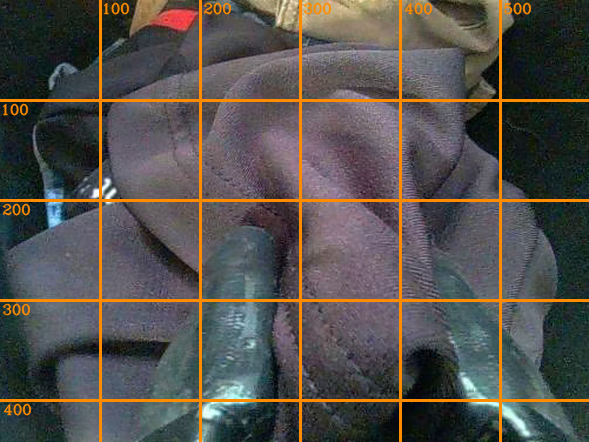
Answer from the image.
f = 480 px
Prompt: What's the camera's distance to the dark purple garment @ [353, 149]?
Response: 9.7 centimetres

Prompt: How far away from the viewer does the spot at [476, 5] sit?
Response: 21.2 centimetres

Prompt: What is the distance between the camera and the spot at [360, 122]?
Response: 9.9 centimetres

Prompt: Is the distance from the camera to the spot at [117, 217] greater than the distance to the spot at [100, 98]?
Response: No

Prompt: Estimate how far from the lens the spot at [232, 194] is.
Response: 10.7 centimetres

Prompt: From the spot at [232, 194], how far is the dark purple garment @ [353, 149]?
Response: 2.9 centimetres

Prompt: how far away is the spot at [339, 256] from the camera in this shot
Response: 6.7 centimetres

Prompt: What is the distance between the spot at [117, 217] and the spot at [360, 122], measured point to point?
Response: 6.9 centimetres

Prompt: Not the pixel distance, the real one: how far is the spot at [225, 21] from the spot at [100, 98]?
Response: 6.6 centimetres

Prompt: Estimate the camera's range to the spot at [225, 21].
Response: 20.9 centimetres

